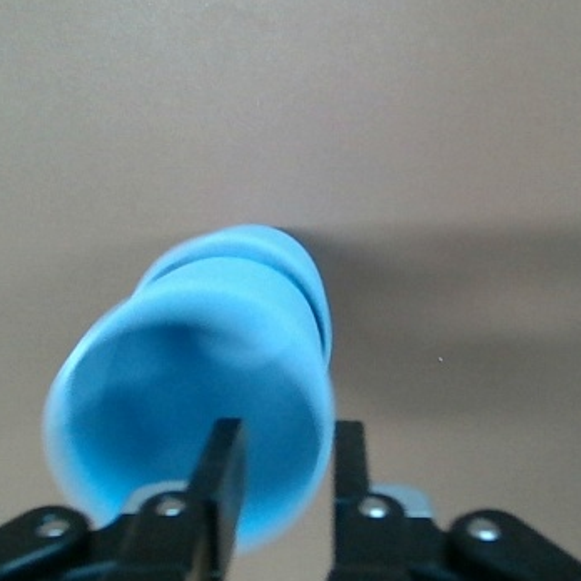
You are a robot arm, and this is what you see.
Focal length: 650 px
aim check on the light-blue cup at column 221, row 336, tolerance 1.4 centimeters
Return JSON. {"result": false}
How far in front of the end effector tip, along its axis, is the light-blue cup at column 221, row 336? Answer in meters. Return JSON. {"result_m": 0.101}
